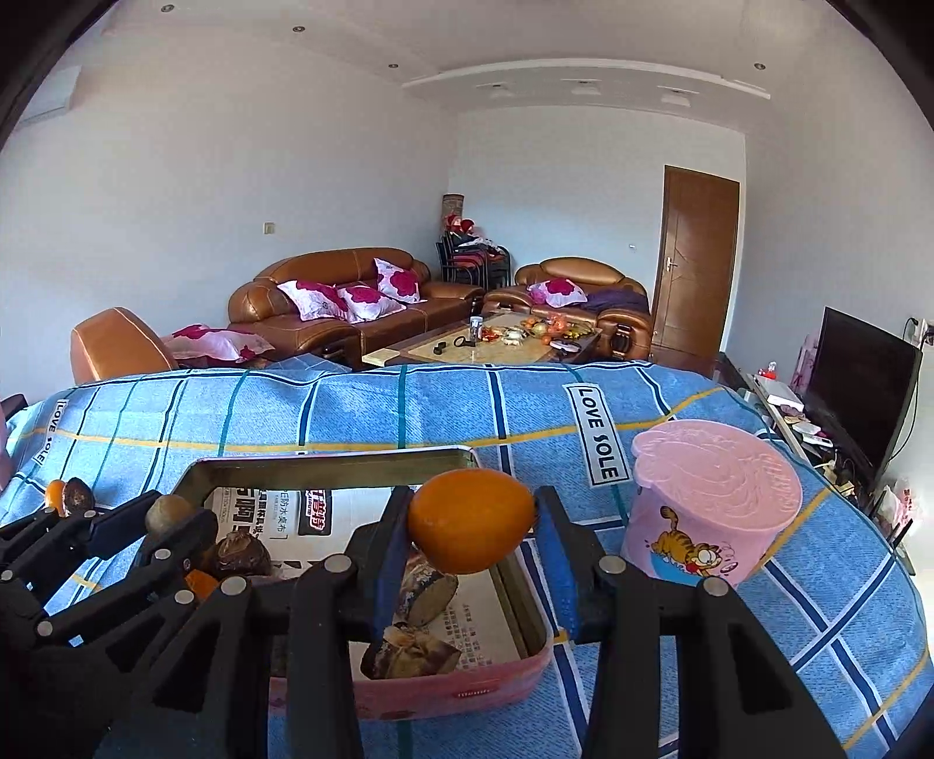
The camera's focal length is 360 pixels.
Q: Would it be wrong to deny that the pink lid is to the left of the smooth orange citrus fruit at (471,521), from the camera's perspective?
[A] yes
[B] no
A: [B] no
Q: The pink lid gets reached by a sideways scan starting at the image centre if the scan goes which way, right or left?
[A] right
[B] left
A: [A] right
